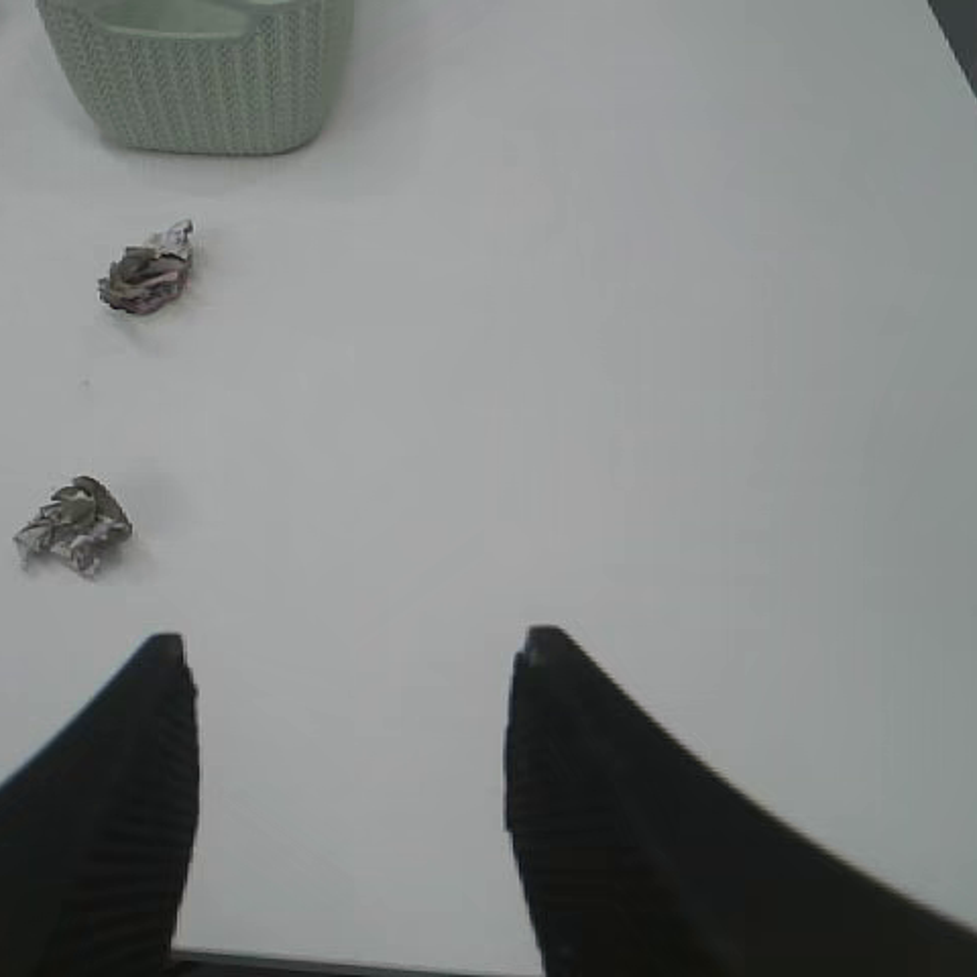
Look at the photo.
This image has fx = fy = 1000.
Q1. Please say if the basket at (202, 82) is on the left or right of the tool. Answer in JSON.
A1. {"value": "left"}

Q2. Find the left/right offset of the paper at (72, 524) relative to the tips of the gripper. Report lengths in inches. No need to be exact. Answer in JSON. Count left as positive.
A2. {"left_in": 4}

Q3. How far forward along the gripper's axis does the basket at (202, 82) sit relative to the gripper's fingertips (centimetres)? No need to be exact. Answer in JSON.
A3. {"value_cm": 41}

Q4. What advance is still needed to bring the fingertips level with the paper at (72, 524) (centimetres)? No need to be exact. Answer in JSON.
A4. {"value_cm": 22}

